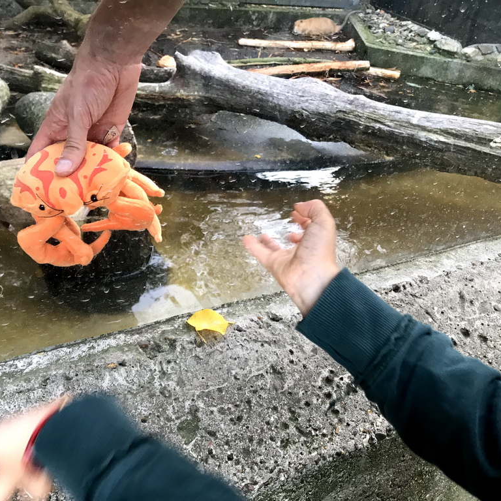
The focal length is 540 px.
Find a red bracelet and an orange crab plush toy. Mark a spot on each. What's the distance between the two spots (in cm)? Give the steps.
Red bracelet: at (34, 438), depth ~ 36.8 cm
Orange crab plush toy: at (79, 200), depth ~ 54.7 cm
Offset in the image plane ~ 17.9 cm
Depth offset = 54.7 - 36.8 = 17.9 cm
Straight-line distance = sqrt(offset in the image plane**2 + depth offset**2) = sqrt(17.9**2 + 17.9**2) = 25.3 cm
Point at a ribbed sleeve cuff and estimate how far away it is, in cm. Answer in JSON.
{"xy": [350, 324], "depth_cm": 42.1}
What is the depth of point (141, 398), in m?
0.509
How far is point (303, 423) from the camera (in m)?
0.512
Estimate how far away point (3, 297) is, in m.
0.717
